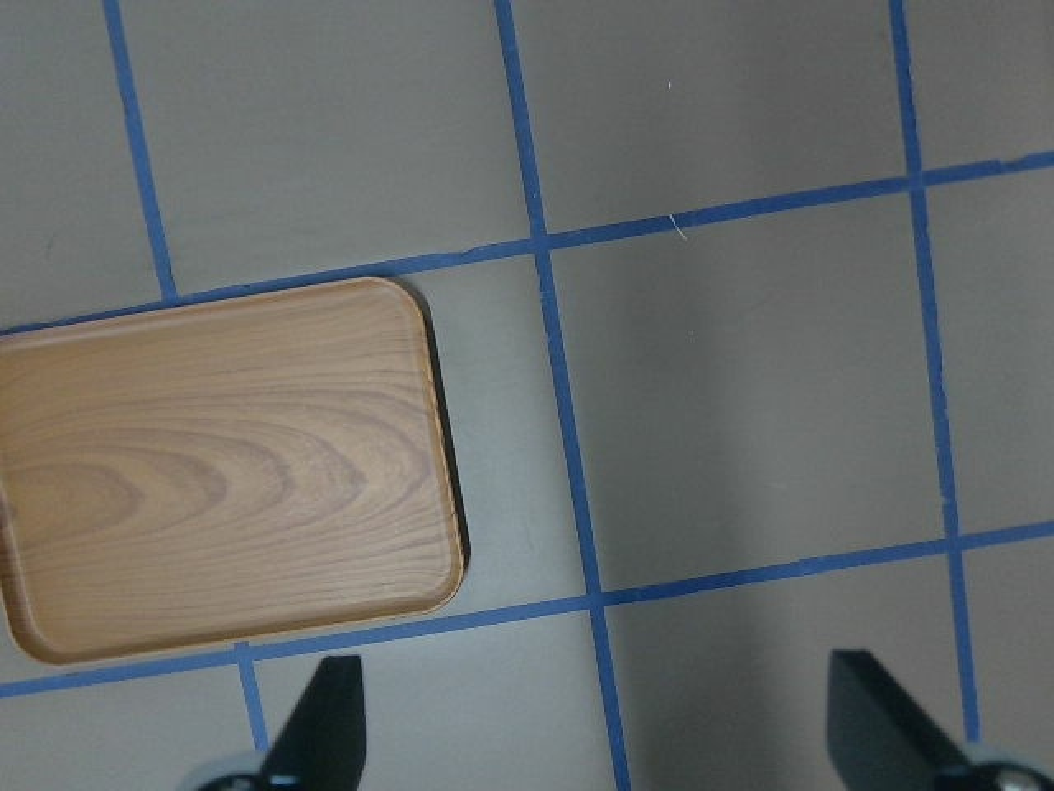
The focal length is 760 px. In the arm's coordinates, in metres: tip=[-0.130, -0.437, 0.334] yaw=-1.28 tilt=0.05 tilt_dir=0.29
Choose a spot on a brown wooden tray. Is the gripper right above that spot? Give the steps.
Brown wooden tray: pixel (224, 470)
Spot straight below the gripper: (554, 454)
Error right in the image ≈ -0.218 m
Error up in the image ≈ -0.005 m
Image right, in the arm's axes = (cos(yaw), sin(yaw)) = (cos(-1.28), sin(-1.28)) = (0.287, -0.958)
Image up, in the arm's axes = (-sin(yaw), cos(yaw)) = (0.958, 0.287)
Move = error right * image right + error up * image up = -0.218 * (0.287, -0.958) + (-0.005) * (0.958, 0.287) = (-0.067, 0.207) m
Goal = tip + move = (-0.130, -0.437) + (-0.067, 0.207) = (-0.197, -0.230) m
Length of the move = sqrt((-0.067)^2 + 0.207^2) = 0.218 m
Lined up (within 0.02 m)? 0.218 >= 0.02, so no
